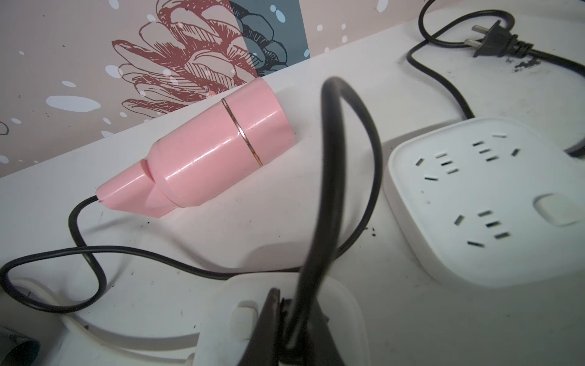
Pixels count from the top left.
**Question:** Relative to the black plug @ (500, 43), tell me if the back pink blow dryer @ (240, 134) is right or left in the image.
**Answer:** left

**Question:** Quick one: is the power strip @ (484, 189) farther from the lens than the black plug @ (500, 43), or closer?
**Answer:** closer

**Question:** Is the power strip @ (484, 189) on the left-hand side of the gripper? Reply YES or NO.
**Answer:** NO

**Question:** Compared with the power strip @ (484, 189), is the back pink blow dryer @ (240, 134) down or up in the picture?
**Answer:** up

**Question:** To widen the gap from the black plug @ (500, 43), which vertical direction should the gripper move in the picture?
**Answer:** down

